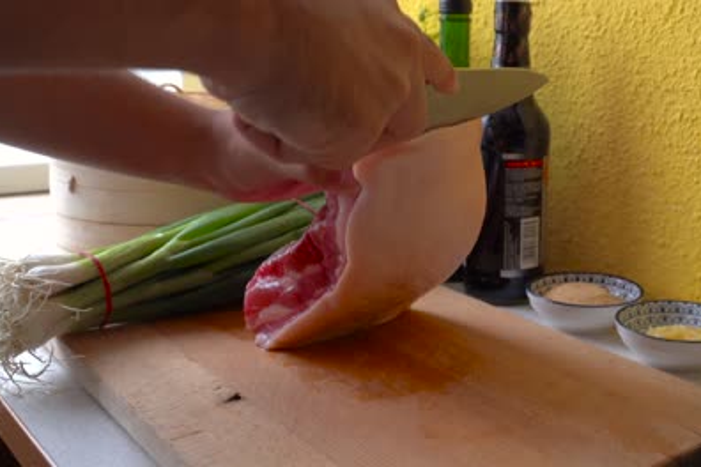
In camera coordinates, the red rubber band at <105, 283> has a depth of 40.2 in.
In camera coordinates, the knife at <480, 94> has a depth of 35.2 in.
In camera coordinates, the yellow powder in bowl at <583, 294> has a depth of 41.3 in.
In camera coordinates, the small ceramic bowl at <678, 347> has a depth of 37.3 in.
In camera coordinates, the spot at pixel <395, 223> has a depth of 37.3 in.
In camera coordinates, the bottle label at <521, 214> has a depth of 43.2 in.
